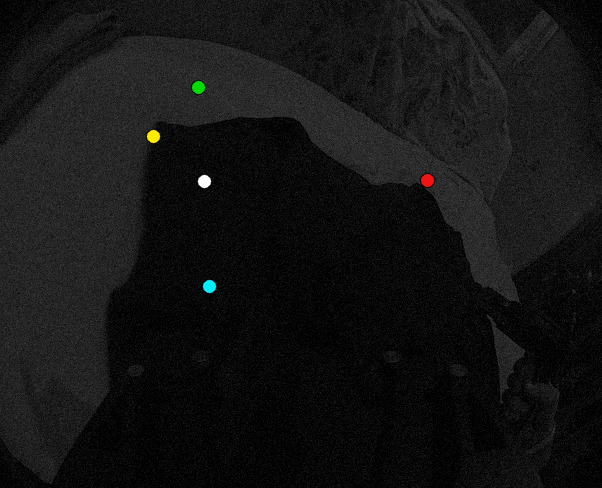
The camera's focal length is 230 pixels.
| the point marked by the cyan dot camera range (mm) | 132 |
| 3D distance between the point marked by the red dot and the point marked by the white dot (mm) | 450 |
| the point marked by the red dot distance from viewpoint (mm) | 425 |
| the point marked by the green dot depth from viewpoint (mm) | 214 |
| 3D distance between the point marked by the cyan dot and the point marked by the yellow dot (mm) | 154 |
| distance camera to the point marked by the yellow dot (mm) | 166 |
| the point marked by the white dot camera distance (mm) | 164 |
